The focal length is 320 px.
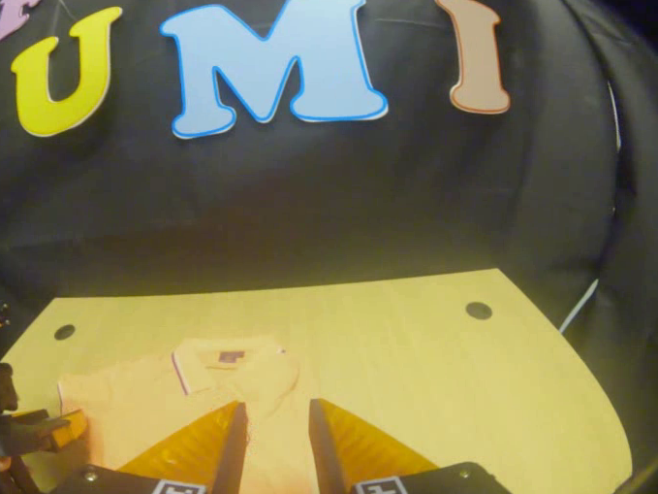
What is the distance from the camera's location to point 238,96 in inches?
17.46

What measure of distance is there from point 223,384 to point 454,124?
623 millimetres

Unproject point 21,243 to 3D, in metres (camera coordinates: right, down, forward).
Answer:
(-0.806, -0.036, 0.524)

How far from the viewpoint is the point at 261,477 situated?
0.24 meters

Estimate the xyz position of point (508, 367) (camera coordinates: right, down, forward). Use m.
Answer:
(0.291, 0.200, 0.395)

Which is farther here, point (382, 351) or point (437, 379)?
point (382, 351)

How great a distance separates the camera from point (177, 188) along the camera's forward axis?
513 mm

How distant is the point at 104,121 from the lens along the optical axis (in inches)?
16.96

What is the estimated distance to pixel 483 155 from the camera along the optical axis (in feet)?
1.75

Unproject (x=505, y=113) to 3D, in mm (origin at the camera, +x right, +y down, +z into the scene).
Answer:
(360, -300, 489)

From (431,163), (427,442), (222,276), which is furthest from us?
(222,276)

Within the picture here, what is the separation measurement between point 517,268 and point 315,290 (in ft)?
1.62

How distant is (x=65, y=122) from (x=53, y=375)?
0.56 metres

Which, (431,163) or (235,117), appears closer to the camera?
(235,117)

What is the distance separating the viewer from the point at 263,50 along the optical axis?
1.334 feet

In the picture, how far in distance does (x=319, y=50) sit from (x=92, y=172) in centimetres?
49.8

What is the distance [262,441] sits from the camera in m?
0.30

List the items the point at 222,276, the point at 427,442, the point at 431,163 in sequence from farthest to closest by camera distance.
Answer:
1. the point at 222,276
2. the point at 431,163
3. the point at 427,442

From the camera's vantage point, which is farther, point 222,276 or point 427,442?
point 222,276

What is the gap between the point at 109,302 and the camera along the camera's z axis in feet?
1.90

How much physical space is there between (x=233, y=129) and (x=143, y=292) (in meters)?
0.46

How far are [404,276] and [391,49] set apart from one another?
20.07 inches

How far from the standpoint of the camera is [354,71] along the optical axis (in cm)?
43.6
